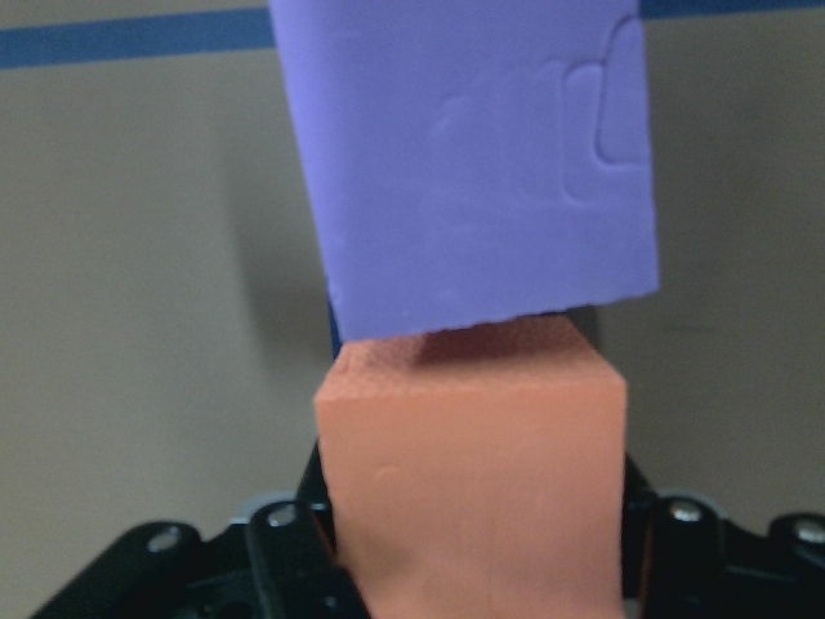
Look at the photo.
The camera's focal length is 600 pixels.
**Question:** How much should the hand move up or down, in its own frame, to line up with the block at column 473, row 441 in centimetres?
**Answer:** up: 2.4

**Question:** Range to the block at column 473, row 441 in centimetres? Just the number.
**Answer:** 11.1

